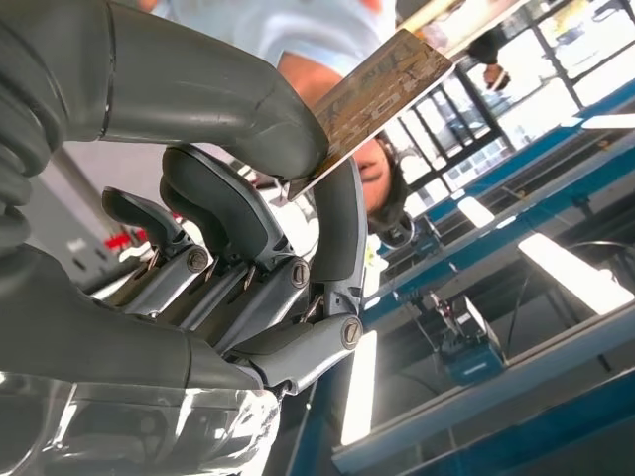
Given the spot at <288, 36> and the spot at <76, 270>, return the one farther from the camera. spot at <76, 270>
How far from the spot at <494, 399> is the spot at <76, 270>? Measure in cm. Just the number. 200
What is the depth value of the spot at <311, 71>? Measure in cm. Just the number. 76
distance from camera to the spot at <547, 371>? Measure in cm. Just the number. 208
